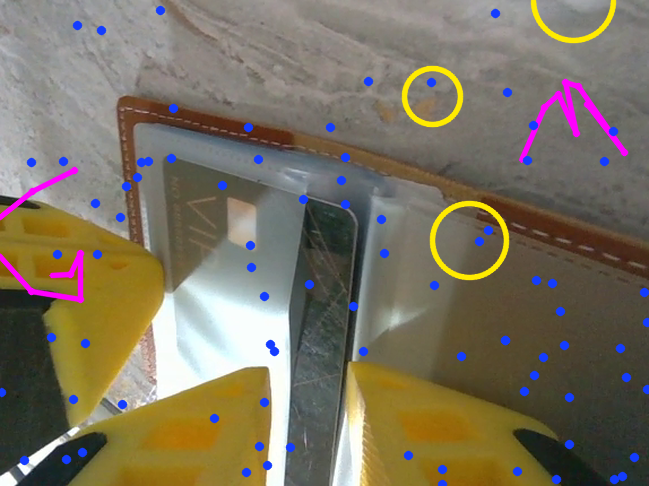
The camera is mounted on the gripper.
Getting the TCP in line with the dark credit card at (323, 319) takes 3 mm to the right and 15 mm up.
